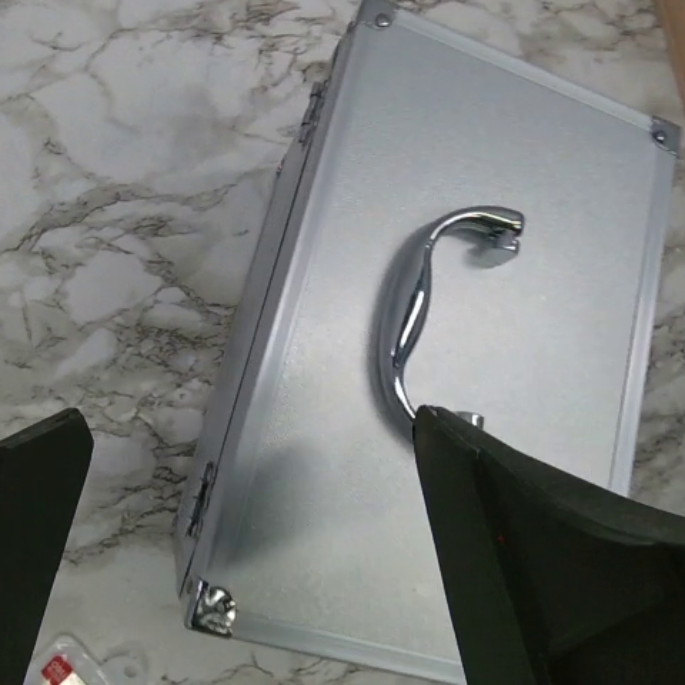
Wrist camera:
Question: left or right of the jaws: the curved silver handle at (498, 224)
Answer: Right

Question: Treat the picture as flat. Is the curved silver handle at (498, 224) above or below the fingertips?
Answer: Above

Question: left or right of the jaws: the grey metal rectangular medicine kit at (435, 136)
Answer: Right

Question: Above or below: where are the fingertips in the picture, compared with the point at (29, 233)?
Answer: Below

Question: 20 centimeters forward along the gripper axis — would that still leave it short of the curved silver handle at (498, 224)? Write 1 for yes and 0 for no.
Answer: 0

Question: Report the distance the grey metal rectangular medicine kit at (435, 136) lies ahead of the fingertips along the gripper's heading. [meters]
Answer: 0.124 meters

